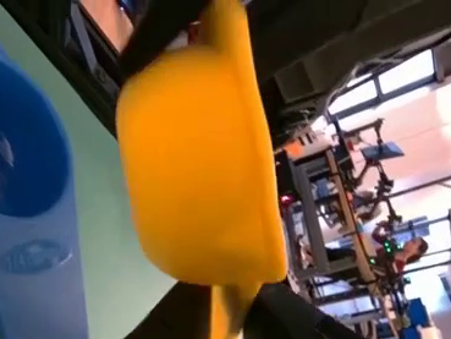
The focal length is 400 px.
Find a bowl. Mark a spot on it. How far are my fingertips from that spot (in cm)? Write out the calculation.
Where the fingertips would meet: pixel (234, 284), depth ≈ 10.9 cm
Bowl: pixel (204, 159), depth ≈ 6.9 cm
Forward = object depth - fingertip depth = 6.9 - 10.9 = -4.0 cm
Right of the fingertips ≈ -0.9 cm
Down from the fingertips ≈ -2.8 cm
Straight-line distance = sqrt(forward^2 + right^2 + down^2) = sqrt((-4.0)^2 + (-0.9)^2 + (-2.8)^2) = 5.0 cm
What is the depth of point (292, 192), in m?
3.294
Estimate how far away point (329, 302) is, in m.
3.281
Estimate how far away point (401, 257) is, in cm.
311.4
